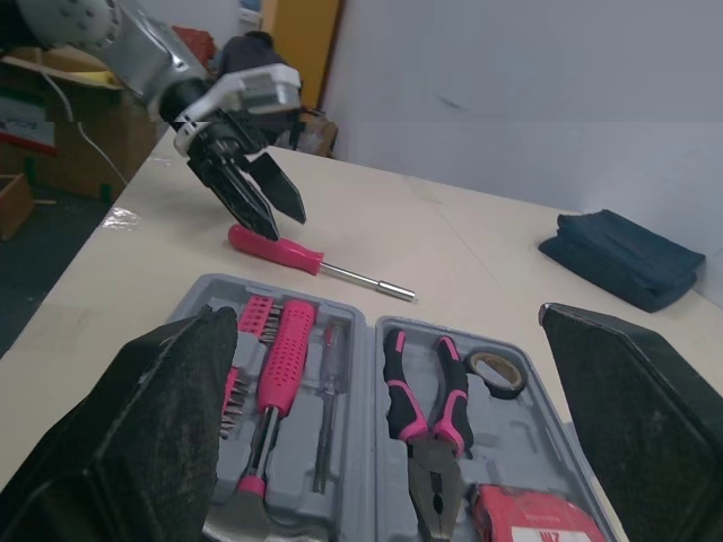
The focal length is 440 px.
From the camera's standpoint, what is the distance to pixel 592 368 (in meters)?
0.080

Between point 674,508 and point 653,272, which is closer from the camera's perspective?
point 674,508

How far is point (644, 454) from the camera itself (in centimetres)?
6.5

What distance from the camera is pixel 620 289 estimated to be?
575mm

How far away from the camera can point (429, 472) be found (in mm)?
217

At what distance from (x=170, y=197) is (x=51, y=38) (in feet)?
0.503

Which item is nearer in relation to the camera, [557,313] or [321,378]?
[557,313]

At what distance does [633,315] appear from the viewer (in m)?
0.536

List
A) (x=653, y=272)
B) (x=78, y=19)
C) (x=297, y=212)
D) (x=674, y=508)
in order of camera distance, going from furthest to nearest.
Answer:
(x=653, y=272)
(x=297, y=212)
(x=78, y=19)
(x=674, y=508)

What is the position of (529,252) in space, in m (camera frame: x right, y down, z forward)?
(0.232, -0.030, 0.619)

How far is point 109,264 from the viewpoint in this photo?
321 millimetres

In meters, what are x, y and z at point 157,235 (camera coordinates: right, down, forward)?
(-0.171, -0.032, 0.371)

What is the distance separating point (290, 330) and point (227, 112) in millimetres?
203

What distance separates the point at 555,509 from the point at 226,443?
6.32 inches

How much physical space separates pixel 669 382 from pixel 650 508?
19 mm

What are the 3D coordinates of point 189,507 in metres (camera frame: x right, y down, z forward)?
(-0.027, 0.036, 0.068)

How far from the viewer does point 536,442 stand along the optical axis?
0.264m

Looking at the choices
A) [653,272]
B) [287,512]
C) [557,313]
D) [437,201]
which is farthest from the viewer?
[437,201]

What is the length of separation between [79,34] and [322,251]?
10.15 inches

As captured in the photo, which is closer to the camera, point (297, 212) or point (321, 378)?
point (321, 378)

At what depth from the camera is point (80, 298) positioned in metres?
0.282

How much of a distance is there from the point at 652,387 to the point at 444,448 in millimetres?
185

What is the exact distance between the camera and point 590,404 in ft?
0.264
